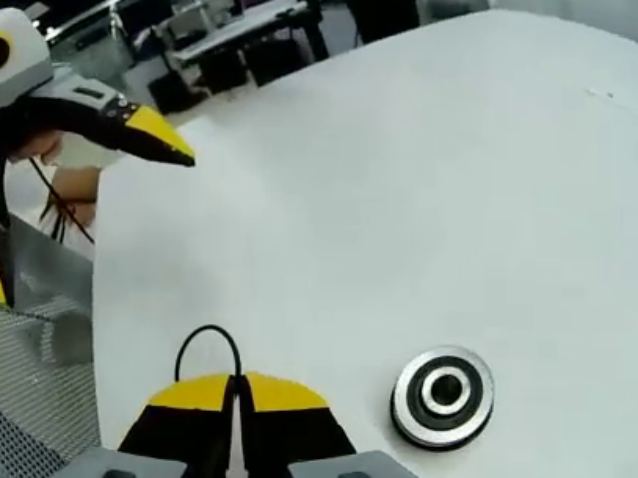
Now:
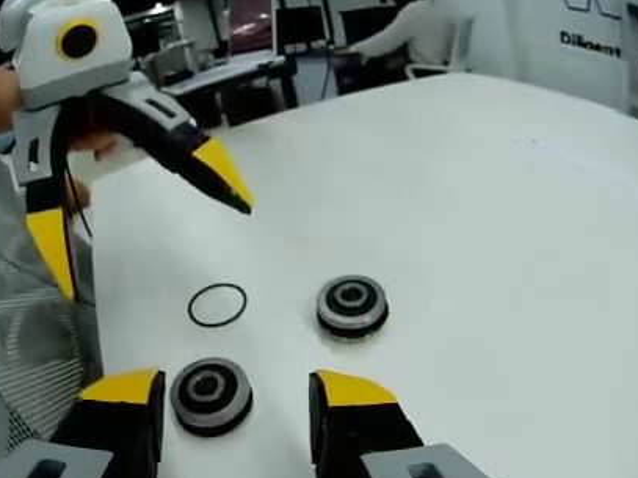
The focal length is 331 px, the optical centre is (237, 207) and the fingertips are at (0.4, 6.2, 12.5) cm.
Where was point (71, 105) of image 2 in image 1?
[1, 116]
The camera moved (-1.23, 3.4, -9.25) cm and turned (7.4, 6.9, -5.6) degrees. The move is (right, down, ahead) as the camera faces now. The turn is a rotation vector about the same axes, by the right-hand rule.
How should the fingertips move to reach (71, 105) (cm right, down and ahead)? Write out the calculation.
In image 1: (1, 116)
Lens distortion: too large to triangulate
Depth by eye ≈ 20.0 cm
Right of the camera ≈ -11.5 cm
Down from the camera ≈ -7.0 cm
Offset = (right, down, depth) - fingertips = (-11.5, -7.0, 20.0) - (0.4, 6.2, 12.5) = (-11.9, -13.2, 7.5) cm
Between the fingers? no
